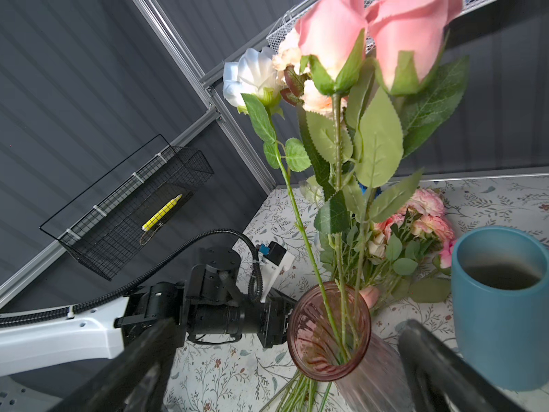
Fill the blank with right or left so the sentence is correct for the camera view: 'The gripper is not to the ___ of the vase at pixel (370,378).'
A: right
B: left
A
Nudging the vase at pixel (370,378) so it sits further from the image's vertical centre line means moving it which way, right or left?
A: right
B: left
A
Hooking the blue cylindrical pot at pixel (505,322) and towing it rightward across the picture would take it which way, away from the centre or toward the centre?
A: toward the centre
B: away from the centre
B
